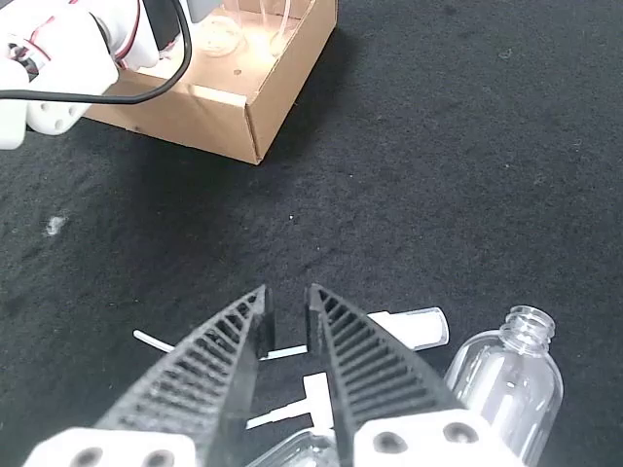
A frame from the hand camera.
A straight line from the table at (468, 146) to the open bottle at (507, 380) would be 151 mm long.
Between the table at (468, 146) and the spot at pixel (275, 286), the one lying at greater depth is the table at (468, 146).
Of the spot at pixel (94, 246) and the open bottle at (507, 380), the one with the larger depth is the spot at pixel (94, 246).
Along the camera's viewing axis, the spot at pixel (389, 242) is 245 mm out.
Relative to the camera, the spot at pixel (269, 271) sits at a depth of 240 mm.
